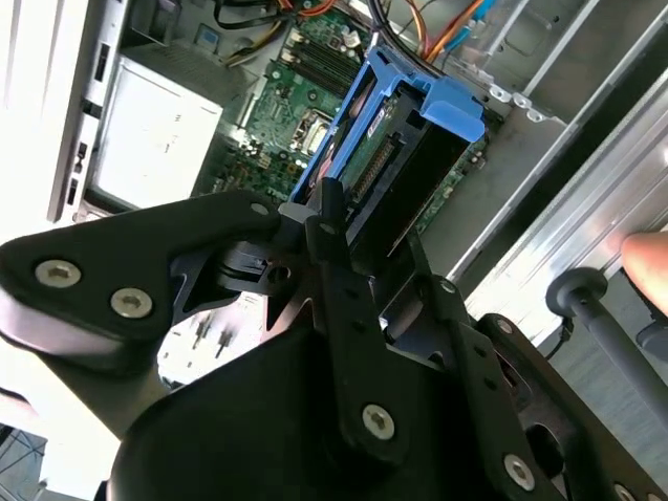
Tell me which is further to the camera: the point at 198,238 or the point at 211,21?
the point at 211,21

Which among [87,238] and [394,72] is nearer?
[87,238]

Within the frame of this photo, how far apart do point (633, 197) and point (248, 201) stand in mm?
557

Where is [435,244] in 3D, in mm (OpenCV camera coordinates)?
(115, -7, 471)

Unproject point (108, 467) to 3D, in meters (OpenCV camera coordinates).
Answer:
(-0.035, 0.033, 0.063)

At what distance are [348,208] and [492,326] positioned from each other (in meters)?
0.059

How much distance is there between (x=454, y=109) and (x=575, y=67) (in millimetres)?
337

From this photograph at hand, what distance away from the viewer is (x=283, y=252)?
108 mm

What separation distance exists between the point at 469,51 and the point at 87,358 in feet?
1.209

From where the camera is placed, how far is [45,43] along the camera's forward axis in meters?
0.282

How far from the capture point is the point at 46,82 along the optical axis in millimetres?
294

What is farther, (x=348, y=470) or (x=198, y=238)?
(x=198, y=238)

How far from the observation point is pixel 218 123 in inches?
12.77

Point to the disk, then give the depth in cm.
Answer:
(402, 156), 13.1 cm

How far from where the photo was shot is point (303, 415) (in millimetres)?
69

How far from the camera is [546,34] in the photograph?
41.4 centimetres

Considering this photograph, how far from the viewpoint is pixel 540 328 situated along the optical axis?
2.004 ft

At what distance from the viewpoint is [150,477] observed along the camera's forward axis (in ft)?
0.170
